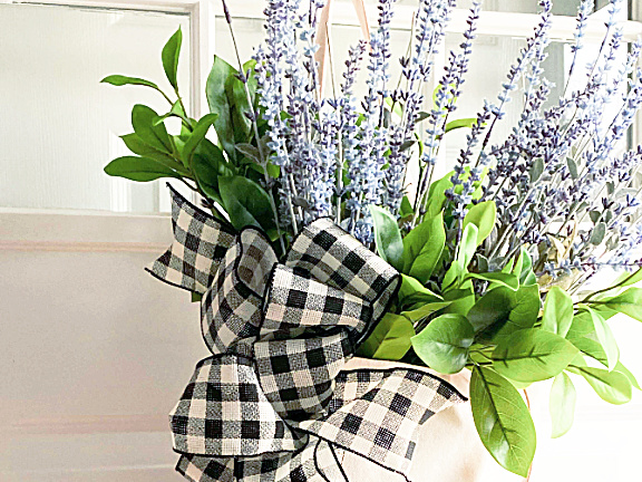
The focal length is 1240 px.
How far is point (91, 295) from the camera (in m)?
1.232
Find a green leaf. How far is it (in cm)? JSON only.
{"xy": [229, 106], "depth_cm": 101.7}
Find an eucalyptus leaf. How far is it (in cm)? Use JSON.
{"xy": [533, 355], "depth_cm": 86.8}
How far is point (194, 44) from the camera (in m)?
1.280
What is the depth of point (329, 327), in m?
0.900
